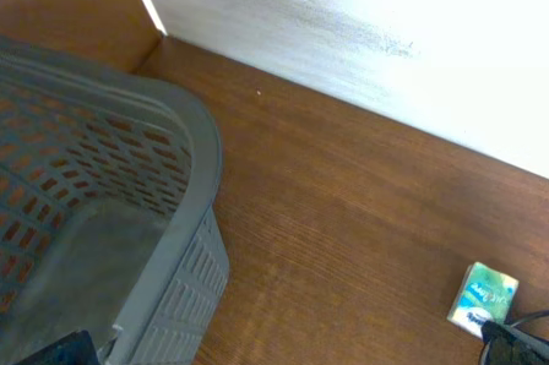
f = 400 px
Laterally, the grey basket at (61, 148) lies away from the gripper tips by 0.256 metres left.
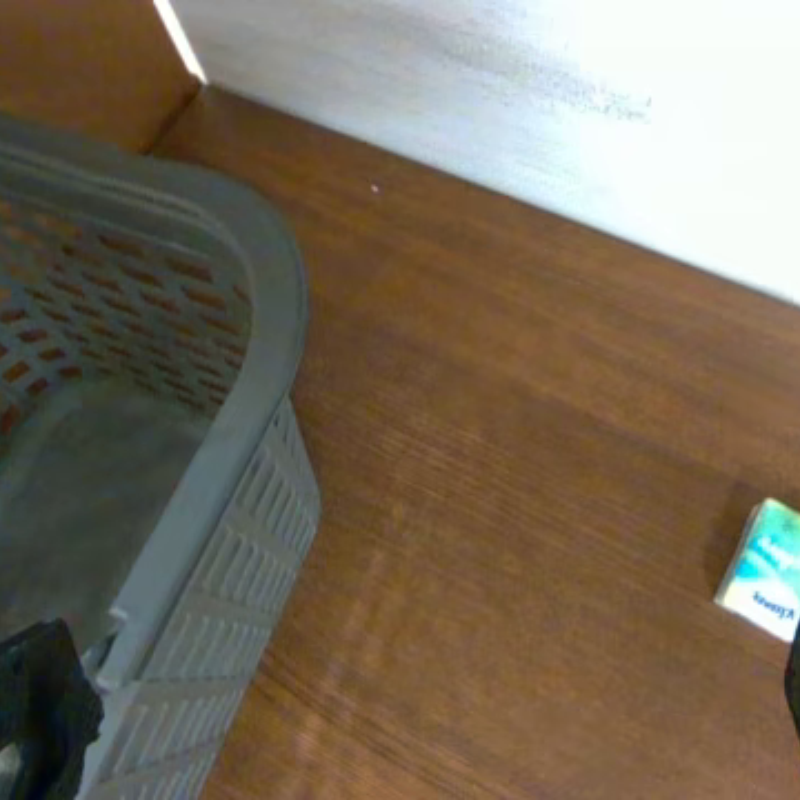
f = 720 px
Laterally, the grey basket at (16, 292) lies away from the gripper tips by 0.255 metres left.
